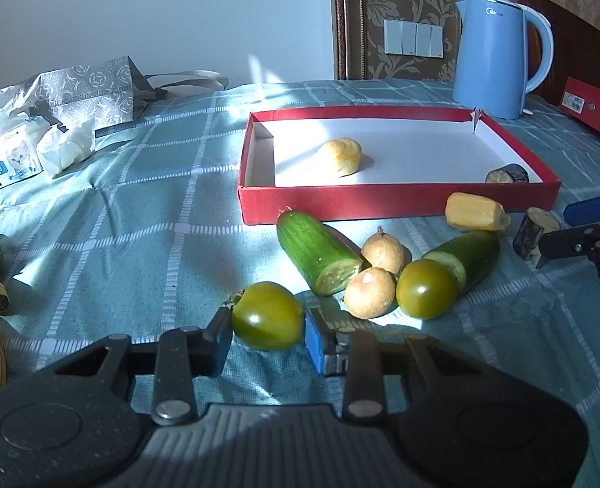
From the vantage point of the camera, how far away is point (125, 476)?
0.038m

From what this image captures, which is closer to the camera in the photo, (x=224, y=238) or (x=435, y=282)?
(x=435, y=282)

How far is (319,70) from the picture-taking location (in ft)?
2.447

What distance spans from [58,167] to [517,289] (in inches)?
20.40

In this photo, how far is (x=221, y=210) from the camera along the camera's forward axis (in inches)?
10.72

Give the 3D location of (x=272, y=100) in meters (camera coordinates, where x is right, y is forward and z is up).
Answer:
(-0.044, 0.527, 0.249)

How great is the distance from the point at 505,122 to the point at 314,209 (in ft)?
1.567

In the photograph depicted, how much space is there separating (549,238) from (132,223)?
1.124ft

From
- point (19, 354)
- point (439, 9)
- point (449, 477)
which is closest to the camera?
point (449, 477)

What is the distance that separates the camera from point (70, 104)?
422 millimetres

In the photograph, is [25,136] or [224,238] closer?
[224,238]

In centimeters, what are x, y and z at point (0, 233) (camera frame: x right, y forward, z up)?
(-33.8, 25.5, 0.9)

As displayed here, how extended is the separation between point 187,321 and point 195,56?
0.740 m

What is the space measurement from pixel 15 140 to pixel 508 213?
62.0cm

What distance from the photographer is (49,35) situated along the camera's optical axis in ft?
1.733

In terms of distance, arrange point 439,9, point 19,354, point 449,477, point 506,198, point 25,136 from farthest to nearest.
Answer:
point 439,9, point 25,136, point 506,198, point 19,354, point 449,477

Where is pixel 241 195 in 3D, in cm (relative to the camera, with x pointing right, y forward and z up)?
(-4.2, 23.4, 3.5)

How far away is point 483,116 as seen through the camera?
0.371m

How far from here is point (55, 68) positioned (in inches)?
23.25

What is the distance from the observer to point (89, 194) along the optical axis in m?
0.301

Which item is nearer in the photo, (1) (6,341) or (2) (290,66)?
(1) (6,341)

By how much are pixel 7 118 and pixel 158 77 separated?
30.4 centimetres

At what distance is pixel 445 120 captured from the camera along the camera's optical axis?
391mm
